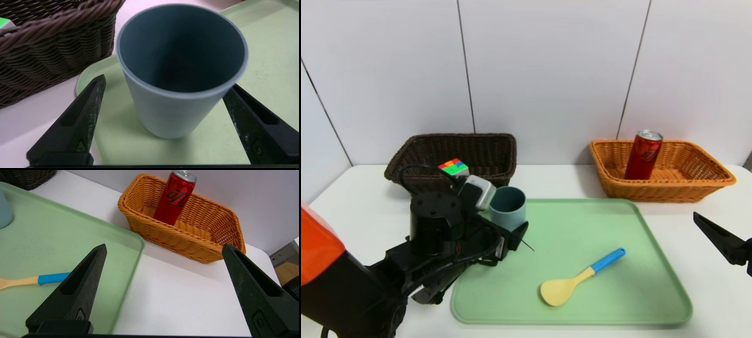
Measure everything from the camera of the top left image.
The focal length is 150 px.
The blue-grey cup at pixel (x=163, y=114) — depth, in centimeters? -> Roughly 8.9 cm from the viewpoint.
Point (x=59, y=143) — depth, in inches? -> I'd say 2.5 in.
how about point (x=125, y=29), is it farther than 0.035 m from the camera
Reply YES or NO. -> YES
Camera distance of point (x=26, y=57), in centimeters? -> The depth is 13.3 cm.
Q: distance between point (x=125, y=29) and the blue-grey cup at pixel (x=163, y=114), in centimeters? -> Around 5.4 cm.
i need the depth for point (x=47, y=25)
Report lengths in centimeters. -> 11.0 cm from the camera.
